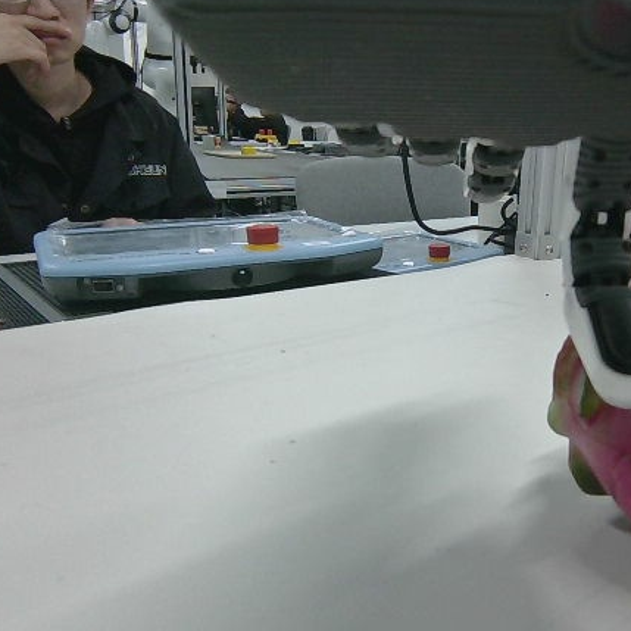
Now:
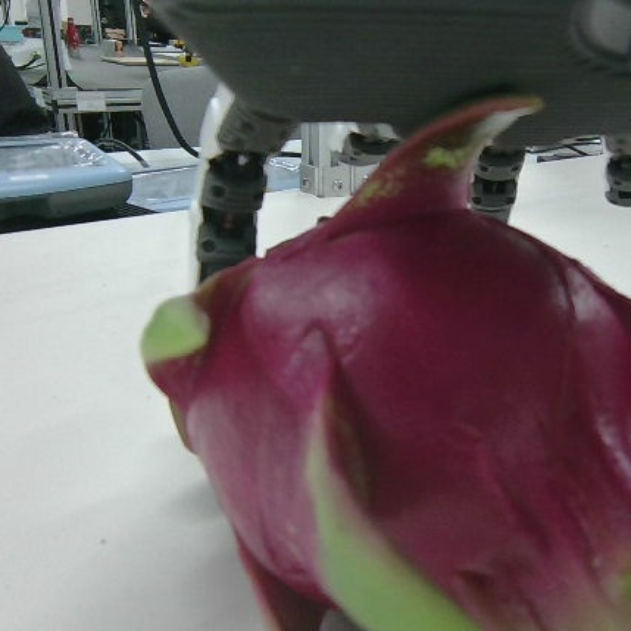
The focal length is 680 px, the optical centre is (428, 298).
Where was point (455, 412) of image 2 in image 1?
out of view
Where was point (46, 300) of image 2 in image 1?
[407, 329]
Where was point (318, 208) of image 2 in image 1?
[540, 268]
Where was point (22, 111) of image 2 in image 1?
[200, 196]
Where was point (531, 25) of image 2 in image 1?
on the gripper
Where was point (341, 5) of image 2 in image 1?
on the gripper
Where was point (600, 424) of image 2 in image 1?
out of view
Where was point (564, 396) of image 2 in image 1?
out of view
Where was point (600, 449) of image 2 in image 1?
out of view
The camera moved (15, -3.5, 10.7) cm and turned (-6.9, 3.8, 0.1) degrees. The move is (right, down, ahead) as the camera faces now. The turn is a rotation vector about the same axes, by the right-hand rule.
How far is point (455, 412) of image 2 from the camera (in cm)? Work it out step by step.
In image 1: out of view, so can't triangulate
Depth ≈ 9.6 cm
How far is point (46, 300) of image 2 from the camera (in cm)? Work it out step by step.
In image 1: (407, 329)
Lens distortion: small
Corrected for the turn = (407, 329) rotated by (6.9, -3.8, -0.1) degrees = (362, 247)
Disparity in x = 362 - 46 = 316 px
Pixels from centre = 362 - 428 = -66 px
Depth = (focal length · move right - pixels from centre · move ahead) / disparity = (680 · 15 - (-66) · 10.7) / 316 = (10200 - (-706.2)) / 316 = 10906.2 / 316 = 34.5 cm
